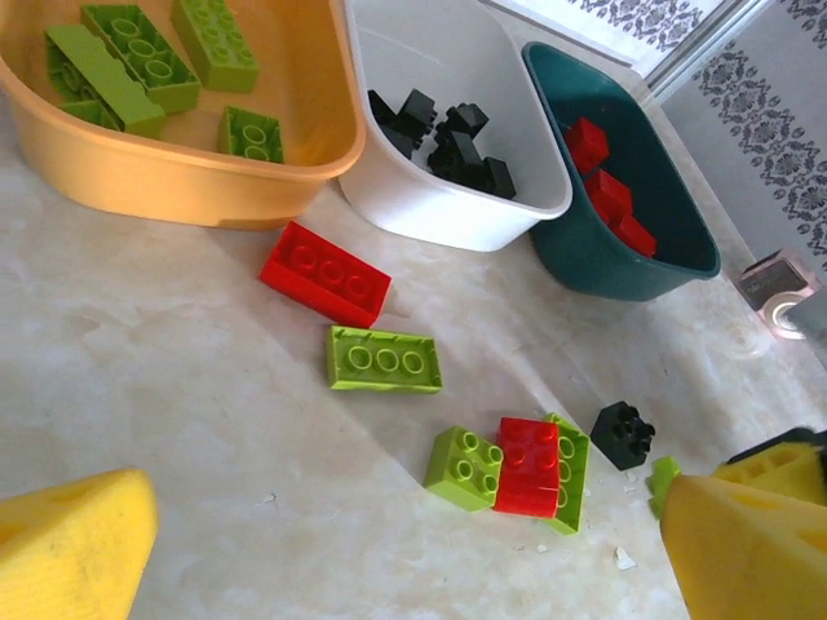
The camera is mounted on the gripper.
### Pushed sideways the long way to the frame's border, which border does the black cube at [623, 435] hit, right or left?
left

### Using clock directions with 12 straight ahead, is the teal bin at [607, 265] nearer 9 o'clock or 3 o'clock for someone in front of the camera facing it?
9 o'clock

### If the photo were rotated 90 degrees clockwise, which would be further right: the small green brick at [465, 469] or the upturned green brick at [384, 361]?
the upturned green brick

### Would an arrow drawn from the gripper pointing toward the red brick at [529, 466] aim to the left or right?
right

